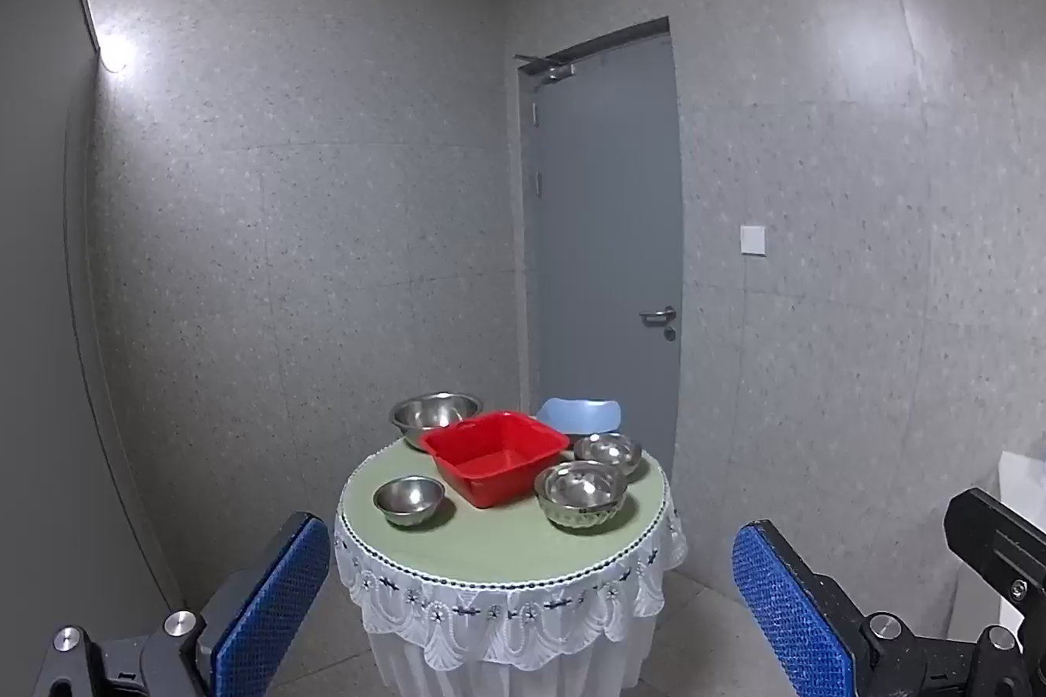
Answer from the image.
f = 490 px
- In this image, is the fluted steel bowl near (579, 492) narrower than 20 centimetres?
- Yes.
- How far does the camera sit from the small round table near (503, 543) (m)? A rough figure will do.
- It's 0.68 metres away.
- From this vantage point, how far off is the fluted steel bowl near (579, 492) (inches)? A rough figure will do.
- Its depth is about 29 inches.
